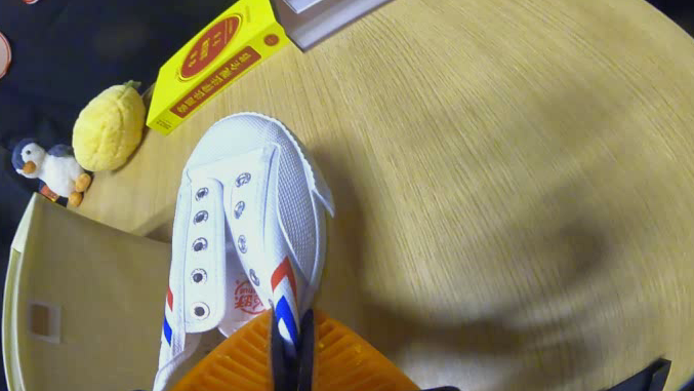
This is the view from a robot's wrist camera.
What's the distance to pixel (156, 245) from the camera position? Approximately 30 cm.
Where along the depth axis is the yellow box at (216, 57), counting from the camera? It's about 40 cm away.
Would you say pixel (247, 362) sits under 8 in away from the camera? yes
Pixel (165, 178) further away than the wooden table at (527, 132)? yes
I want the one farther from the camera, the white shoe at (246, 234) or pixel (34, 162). Pixel (34, 162) is more distant.
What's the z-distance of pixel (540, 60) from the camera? The depth is 21 cm.
